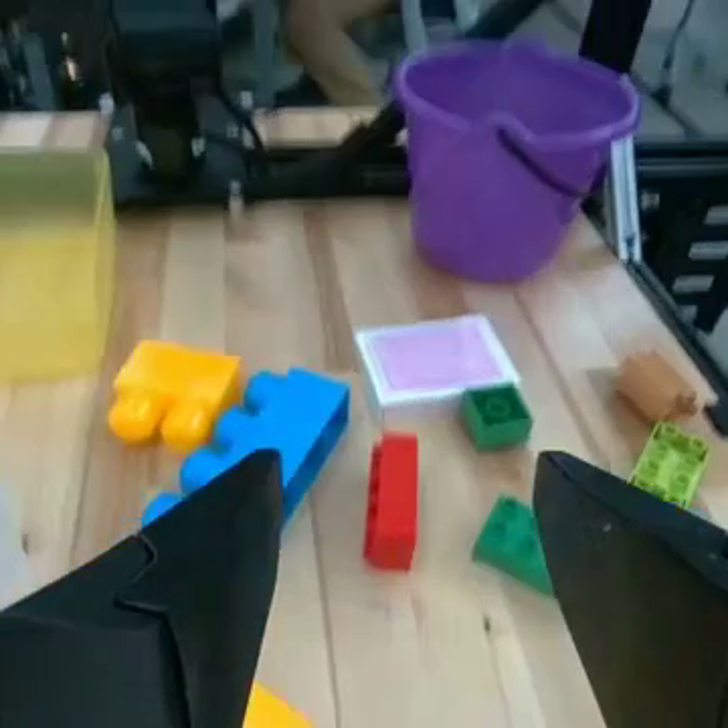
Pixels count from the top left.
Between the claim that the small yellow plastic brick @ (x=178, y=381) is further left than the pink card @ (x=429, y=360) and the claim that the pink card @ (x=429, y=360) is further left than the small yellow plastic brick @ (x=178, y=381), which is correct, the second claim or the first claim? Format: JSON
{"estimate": "the first claim"}
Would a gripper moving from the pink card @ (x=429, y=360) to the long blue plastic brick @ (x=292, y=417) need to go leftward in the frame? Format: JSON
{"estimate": "yes"}
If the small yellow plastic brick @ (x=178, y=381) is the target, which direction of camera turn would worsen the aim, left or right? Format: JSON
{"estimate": "right"}
